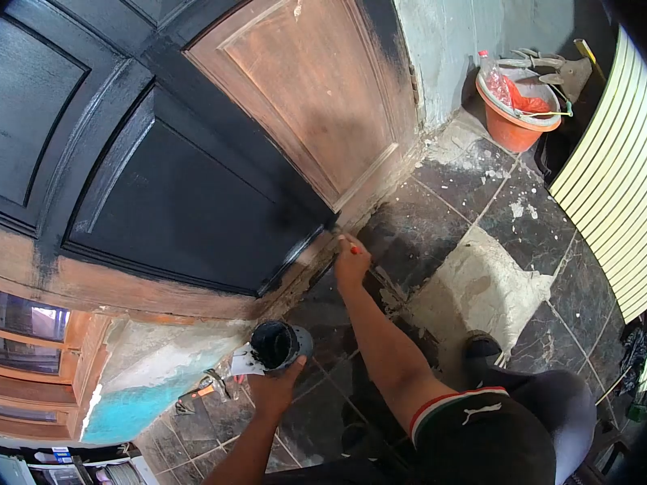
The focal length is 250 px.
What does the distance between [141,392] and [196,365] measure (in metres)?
0.263

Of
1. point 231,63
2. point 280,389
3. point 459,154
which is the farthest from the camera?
point 459,154

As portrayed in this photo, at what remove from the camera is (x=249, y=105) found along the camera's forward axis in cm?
32.8

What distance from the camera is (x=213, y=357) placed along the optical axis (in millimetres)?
753

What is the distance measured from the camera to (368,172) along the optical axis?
0.672 meters

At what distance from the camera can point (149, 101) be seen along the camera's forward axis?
0.722 feet

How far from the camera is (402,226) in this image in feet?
2.318

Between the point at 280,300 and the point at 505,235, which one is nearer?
the point at 505,235

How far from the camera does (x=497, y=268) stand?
567 millimetres

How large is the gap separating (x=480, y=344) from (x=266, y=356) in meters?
0.516

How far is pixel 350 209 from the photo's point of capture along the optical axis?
0.758m

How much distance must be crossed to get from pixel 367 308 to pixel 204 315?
1.343 ft

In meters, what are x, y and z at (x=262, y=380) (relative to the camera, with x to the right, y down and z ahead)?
(-0.100, 0.233, 0.365)

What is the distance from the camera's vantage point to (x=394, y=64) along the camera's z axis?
43.7cm

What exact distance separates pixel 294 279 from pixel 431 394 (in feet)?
1.790

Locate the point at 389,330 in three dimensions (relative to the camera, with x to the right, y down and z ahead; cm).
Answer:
(12.6, 16.5, 43.8)

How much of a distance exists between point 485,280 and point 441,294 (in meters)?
0.137

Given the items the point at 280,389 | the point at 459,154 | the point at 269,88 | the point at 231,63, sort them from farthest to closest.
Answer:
the point at 459,154, the point at 280,389, the point at 269,88, the point at 231,63

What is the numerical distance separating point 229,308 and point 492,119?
0.970 metres

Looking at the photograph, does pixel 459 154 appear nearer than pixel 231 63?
No

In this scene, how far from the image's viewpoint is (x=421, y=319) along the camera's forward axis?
61.3 centimetres

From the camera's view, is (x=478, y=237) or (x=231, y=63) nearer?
(x=231, y=63)

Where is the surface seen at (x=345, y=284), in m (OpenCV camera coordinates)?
(0.047, 0.091, 0.533)
